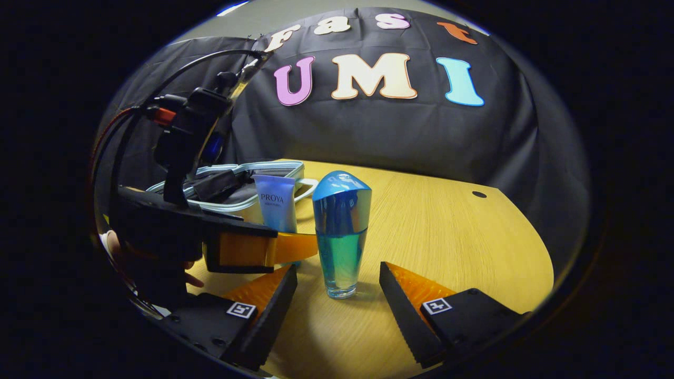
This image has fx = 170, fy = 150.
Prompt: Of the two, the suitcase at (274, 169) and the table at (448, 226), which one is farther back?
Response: the suitcase

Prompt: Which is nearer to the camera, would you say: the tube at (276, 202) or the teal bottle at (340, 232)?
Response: the teal bottle

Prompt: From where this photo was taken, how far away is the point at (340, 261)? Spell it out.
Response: twelve centimetres

